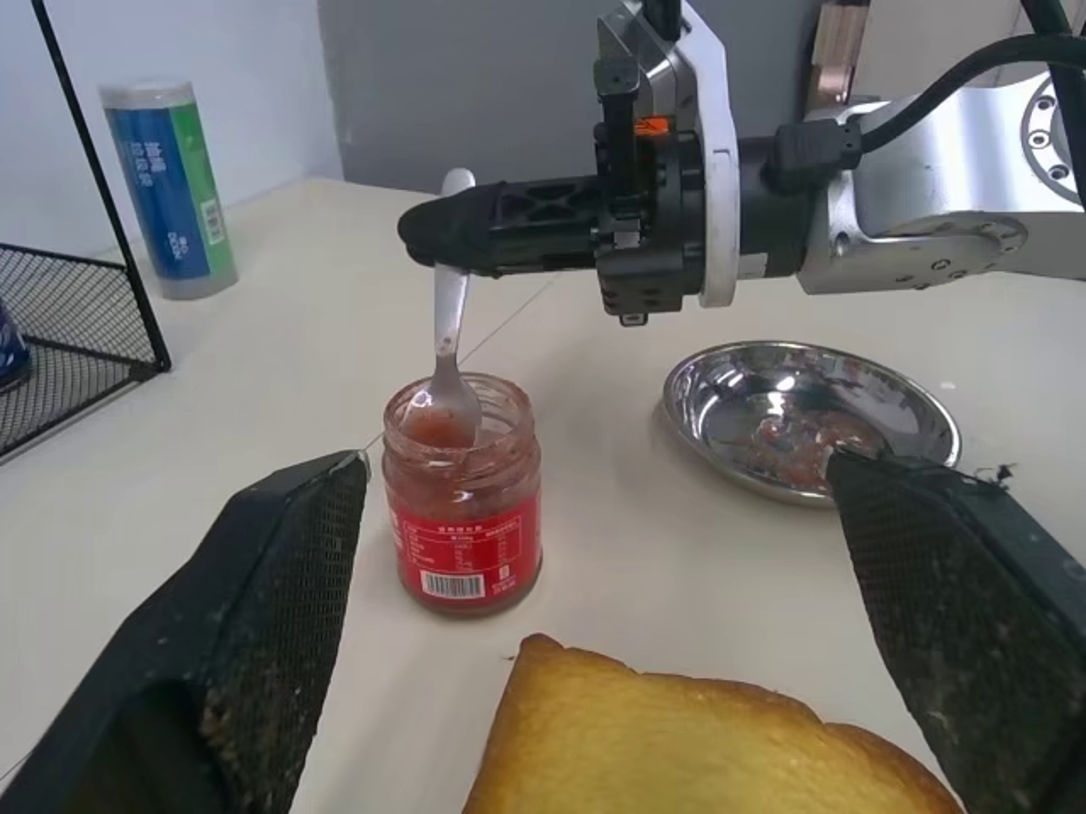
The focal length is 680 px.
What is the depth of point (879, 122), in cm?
19.2
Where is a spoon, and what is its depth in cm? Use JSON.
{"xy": [448, 333], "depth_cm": 23.1}
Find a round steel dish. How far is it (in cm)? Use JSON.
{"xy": [811, 418], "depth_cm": 35.6}
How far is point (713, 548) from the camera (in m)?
0.283
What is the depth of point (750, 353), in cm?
37.7
